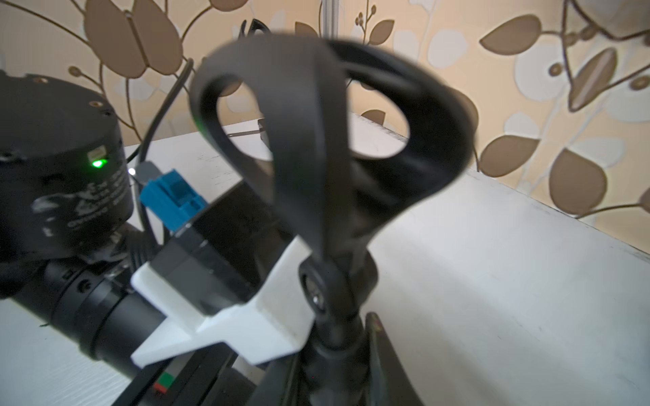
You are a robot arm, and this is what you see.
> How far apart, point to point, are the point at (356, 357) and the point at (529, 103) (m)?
About 0.480 m.
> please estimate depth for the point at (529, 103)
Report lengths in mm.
372 mm.
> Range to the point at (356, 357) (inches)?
Estimated at 2.6 in.
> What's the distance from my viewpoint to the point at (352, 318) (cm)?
6.4 cm.
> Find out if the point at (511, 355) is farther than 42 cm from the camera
no
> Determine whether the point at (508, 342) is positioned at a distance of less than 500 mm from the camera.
yes
